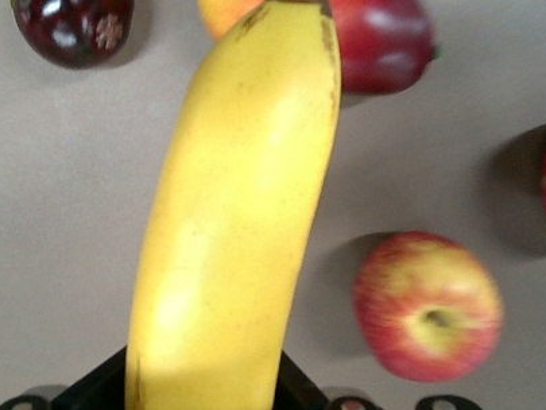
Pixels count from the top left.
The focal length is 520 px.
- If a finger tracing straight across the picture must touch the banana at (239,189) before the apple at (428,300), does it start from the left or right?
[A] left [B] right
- [A]
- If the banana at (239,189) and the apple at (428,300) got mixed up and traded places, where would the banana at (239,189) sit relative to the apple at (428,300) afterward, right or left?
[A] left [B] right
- [B]
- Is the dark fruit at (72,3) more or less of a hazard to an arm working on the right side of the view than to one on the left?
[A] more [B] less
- [B]
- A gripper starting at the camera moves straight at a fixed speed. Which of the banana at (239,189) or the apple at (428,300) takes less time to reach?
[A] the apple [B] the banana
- [B]
